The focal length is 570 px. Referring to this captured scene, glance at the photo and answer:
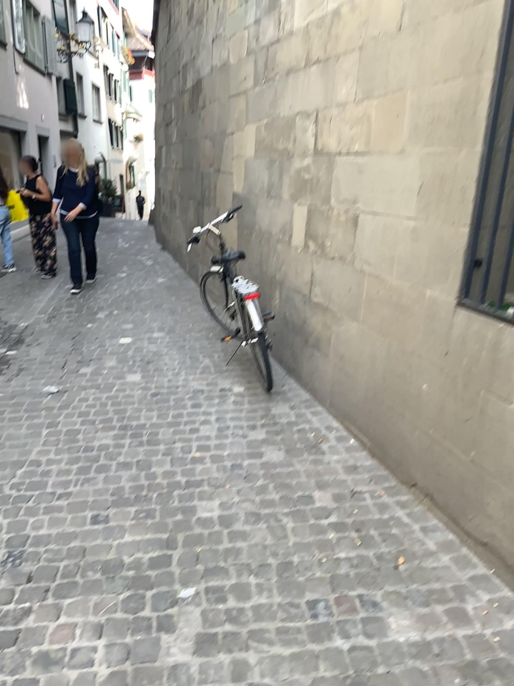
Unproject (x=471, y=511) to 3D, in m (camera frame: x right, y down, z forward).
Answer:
(0.87, 0.71, 2.30)

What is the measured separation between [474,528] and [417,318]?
923mm

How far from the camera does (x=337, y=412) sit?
11.3 feet

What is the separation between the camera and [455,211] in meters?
2.35

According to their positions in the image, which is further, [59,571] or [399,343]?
[399,343]

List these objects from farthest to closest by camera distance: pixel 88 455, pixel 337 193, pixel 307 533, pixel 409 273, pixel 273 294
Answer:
pixel 273 294, pixel 337 193, pixel 88 455, pixel 409 273, pixel 307 533

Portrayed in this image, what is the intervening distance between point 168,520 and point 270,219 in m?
2.75

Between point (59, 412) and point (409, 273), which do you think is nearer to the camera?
point (409, 273)

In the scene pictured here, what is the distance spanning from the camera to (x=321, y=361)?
3684mm

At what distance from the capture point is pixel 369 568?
215 cm

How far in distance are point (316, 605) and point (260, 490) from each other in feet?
2.38

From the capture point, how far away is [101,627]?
6.23 feet

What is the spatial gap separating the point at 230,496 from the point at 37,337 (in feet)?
9.71

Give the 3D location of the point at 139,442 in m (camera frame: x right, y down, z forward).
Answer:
(-0.63, 0.58, 3.09)

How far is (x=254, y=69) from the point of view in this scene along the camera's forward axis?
16.1ft

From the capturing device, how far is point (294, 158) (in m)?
3.99

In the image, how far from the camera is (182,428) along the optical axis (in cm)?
323

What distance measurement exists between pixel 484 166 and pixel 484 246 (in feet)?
0.99

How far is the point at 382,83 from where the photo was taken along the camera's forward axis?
2842 millimetres

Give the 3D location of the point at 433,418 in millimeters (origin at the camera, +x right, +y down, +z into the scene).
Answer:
(788, 366, 2535)

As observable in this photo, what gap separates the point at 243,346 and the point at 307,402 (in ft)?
3.33

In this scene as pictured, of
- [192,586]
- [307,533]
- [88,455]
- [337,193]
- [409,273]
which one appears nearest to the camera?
[192,586]
